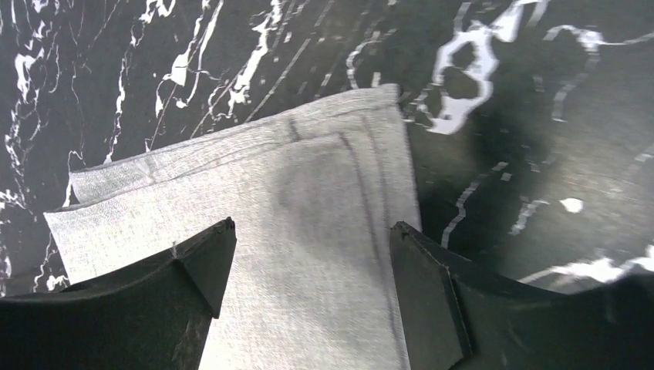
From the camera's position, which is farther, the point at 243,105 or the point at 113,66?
the point at 113,66

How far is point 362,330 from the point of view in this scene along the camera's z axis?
0.560ft

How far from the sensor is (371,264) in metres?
0.16

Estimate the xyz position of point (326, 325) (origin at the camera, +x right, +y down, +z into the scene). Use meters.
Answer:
(-0.001, 0.074, 0.179)

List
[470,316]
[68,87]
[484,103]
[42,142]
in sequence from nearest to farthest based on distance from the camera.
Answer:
[470,316] < [484,103] < [68,87] < [42,142]

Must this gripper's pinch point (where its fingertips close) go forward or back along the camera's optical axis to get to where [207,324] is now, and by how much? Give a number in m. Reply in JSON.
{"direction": "back", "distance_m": 0.035}

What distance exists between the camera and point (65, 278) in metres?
0.31

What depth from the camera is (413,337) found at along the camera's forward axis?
11.0cm

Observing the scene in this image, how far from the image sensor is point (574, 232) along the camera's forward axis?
0.12 meters

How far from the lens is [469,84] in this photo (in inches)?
5.21

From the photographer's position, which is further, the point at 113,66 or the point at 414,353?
the point at 113,66

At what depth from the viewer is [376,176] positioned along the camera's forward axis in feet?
0.51

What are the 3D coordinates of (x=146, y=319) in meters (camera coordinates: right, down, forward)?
(-0.041, 0.030, 0.075)

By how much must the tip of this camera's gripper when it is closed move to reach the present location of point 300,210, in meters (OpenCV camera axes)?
(-0.007, -0.006, 0.028)

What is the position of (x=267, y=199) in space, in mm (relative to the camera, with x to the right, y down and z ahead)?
(-33, 6, 185)

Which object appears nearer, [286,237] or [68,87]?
[286,237]

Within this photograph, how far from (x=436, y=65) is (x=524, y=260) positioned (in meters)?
0.09

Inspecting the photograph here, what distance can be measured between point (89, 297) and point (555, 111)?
0.490 ft

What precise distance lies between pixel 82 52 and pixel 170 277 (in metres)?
0.24

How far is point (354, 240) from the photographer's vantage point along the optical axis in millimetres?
166

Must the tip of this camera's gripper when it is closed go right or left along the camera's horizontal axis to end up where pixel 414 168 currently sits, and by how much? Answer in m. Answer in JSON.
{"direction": "right", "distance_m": 0.046}

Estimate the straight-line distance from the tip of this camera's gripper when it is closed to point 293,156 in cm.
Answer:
4.3

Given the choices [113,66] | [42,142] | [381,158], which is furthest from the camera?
[42,142]

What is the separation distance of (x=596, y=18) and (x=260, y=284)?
0.19 metres

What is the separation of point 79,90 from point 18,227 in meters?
0.19

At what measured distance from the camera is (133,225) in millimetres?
239

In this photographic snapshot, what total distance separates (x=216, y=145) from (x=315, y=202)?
0.07 m
